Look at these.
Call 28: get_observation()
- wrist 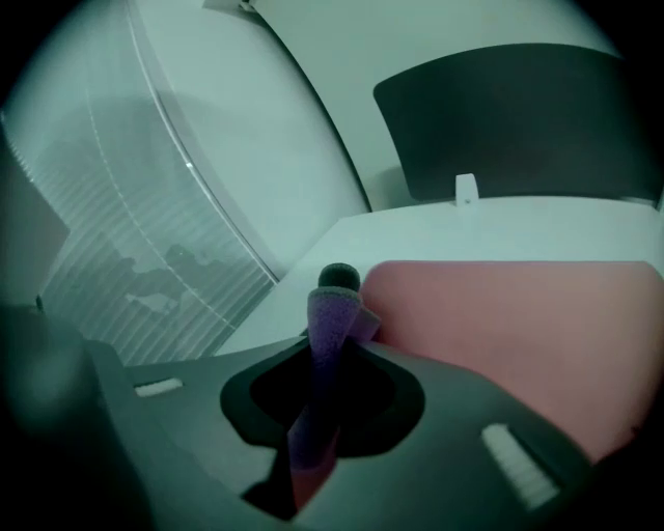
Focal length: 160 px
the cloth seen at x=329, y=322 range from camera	85 millimeters
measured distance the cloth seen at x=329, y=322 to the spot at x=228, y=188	331 millimeters
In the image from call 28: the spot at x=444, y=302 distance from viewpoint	143 millimeters
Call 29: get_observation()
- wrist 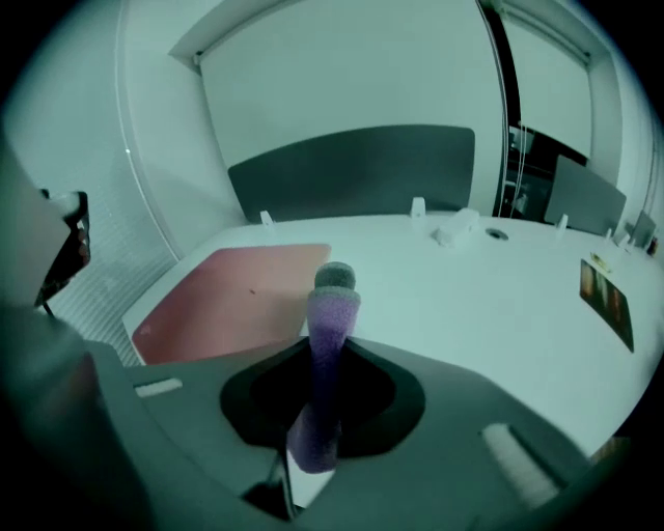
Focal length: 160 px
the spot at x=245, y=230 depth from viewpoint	628 millimeters
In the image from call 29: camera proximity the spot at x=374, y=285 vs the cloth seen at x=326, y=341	the cloth seen at x=326, y=341
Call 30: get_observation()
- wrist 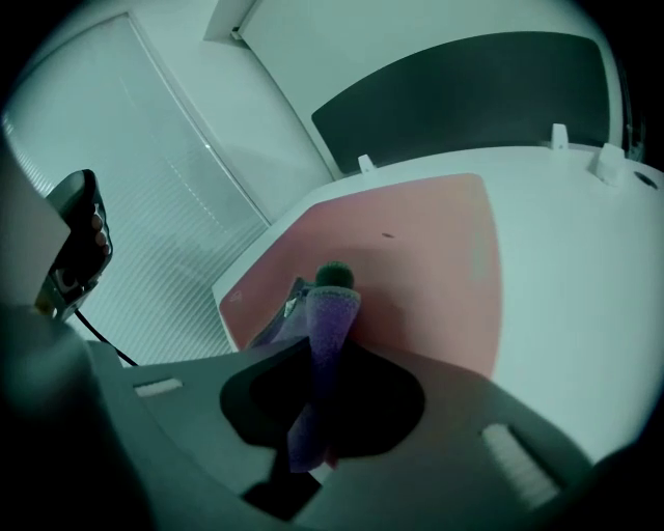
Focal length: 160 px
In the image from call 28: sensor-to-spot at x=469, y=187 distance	213 millimeters
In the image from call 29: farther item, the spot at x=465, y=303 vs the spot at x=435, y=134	the spot at x=435, y=134
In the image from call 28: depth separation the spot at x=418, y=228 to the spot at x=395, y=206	246 millimeters
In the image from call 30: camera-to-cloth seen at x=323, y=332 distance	87 millimeters
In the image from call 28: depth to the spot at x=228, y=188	271 millimeters
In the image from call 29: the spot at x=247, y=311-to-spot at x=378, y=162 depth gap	121 millimeters
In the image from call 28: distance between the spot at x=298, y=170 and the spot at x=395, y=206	340 millimeters
